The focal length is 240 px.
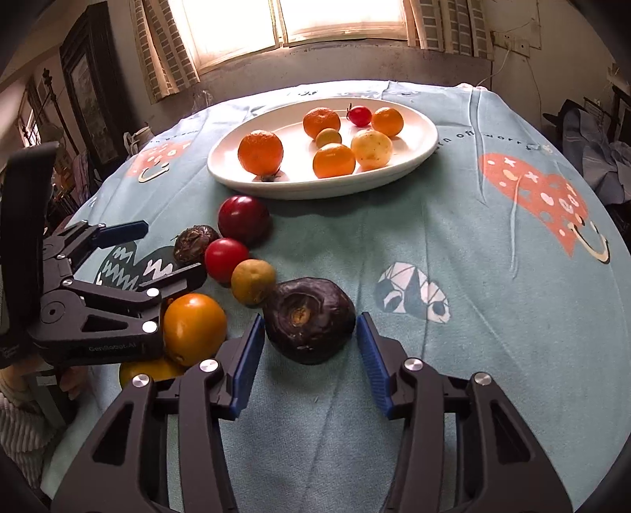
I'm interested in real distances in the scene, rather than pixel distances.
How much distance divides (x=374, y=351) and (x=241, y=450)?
8.4 cm

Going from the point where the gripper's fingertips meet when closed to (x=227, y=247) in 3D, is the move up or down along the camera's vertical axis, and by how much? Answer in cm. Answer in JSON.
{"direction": "up", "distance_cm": 4.3}

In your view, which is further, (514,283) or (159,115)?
(159,115)

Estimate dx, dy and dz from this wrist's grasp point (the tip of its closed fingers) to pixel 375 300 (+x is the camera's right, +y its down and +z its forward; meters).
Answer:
(0.035, -0.012, 0.003)

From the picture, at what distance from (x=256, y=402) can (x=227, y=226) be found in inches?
4.67

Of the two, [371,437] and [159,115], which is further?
[159,115]

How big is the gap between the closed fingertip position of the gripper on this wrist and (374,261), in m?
0.055

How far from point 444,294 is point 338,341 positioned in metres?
0.066

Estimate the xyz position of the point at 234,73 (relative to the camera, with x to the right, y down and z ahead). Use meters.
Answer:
(-0.387, -0.909, 0.900)

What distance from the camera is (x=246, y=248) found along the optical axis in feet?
0.532

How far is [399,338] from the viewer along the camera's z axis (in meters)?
0.114

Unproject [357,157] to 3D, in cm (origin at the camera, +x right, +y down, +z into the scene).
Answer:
(4.0, -8.9, 20.2)

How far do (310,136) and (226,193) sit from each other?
0.123 meters

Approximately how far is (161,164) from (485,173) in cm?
46.8

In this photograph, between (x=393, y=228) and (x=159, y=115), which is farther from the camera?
(x=159, y=115)

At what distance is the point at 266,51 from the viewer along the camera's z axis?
788mm

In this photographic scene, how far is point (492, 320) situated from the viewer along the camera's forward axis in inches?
4.08

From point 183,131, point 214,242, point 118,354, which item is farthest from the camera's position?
point 183,131

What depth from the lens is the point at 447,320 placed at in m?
0.113

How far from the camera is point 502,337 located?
3.78 inches

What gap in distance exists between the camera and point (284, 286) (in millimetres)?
127

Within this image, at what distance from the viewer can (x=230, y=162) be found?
0.852 feet

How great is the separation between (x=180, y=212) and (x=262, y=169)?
0.104 metres

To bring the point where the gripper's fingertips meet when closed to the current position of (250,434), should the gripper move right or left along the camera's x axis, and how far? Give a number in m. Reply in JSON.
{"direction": "left", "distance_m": 0.032}

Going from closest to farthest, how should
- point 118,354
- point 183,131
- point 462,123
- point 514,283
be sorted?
1. point 118,354
2. point 514,283
3. point 462,123
4. point 183,131

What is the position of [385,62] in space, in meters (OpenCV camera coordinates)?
(0.312, -0.827, 0.746)

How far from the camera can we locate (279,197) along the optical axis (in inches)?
7.31
